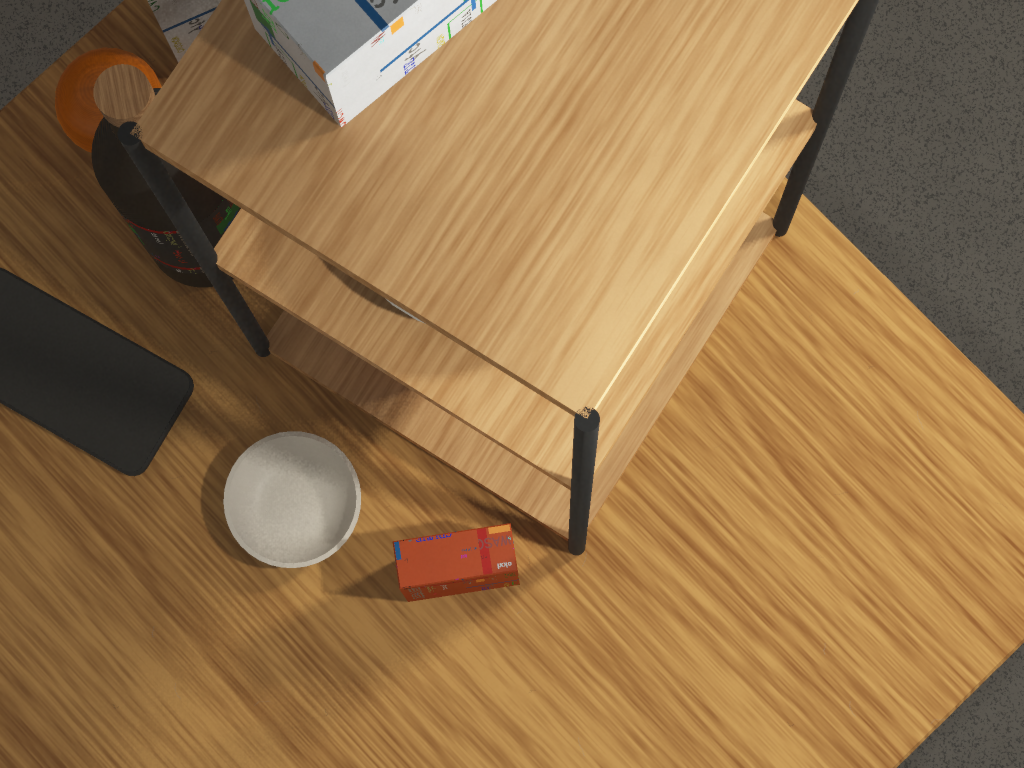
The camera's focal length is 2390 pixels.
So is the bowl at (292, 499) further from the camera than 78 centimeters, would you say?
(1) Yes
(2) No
1
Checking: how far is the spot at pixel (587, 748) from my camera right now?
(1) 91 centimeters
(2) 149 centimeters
2
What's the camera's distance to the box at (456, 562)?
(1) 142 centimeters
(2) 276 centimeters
1
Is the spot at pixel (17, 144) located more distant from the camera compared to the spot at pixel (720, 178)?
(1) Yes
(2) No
1
